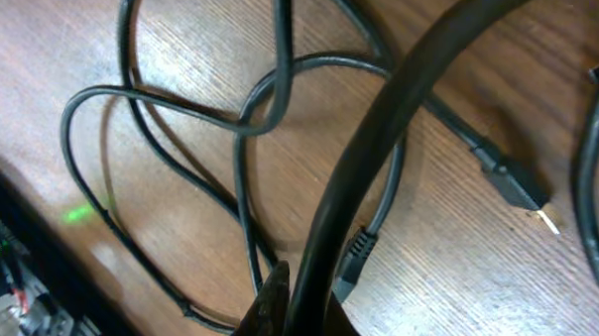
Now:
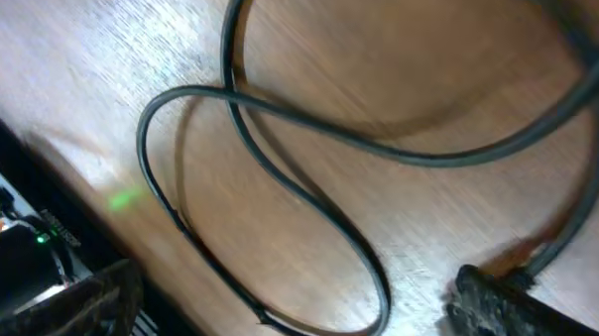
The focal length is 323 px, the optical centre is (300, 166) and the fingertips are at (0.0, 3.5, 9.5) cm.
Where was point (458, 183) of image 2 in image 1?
[308, 153]
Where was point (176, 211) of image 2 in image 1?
[106, 211]
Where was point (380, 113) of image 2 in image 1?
[243, 99]
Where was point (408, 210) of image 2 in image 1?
[278, 185]
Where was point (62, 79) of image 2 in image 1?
[11, 97]
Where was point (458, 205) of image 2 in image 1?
[313, 174]
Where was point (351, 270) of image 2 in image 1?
[244, 250]
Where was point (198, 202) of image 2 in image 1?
[125, 202]
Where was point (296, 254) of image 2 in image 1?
[203, 242]
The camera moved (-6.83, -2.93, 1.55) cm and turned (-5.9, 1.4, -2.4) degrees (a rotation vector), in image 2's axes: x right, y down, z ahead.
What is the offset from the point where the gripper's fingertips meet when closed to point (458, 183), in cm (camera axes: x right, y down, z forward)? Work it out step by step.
In image 1: (308, 153)
Lens distortion: small
With the camera's turn undone = (308, 153) rotated by (5.9, -1.4, 2.4) degrees = (301, 120)
Disparity in x = 301 - 458 = -157 px
Pixels from centre = 301 - 300 = 1 px
Depth = (focal length * move right - pixels from centre * move ahead) / disparity = (323 * (-6.83) - 1 * 1.55) / (-157) = (-2206.09 - 1.55) / (-157) = -2207.64 / (-157) = 14.1 cm
Right of the camera = (x - centre x) * depth / focal length = (458 - 300) * 14.1 / 323 = 6.9 cm
Down from the camera = (y - centre y) * depth / focal length = (183 - 166) * 14.1 / 323 = 0.7 cm
Offset = (right, down, depth) - fingertips = (6.9, 0.7, 14.1) - (0.0, 3.5, 9.5) = (6.9, -2.8, 4.6) cm
Would the fingertips close on that exact spot? no
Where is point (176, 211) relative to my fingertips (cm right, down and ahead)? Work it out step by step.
In image 1: (106, 211)
Lens distortion: small
With the camera's turn undone = (106, 211) rotated by (5.9, -1.4, 2.4) degrees = (96, 170)
Disparity in x = 96 - 176 = -80 px
Pixels from centre = 96 - 300 = -204 px
Depth = (focal length * move right - pixels from centre * move ahead) / disparity = (323 * (-6.83) - (-204) * 1.55) / (-80) = (-2206.09 - (-316.2)) / (-80) = -1889.89 / (-80) = 23.6 cm
Right of the camera = (x - centre x) * depth / focal length = (176 - 300) * 23.6 / 323 = -9.1 cm
Down from the camera = (y - centre y) * depth / focal length = (211 - 166) * 23.6 / 323 = 3.3 cm
Offset = (right, down, depth) - fingertips = (-9.1, 3.3, 23.6) - (0.0, 3.5, 9.5) = (-9.1, -0.2, 14.1) cm
Would the fingertips close on that exact spot? no
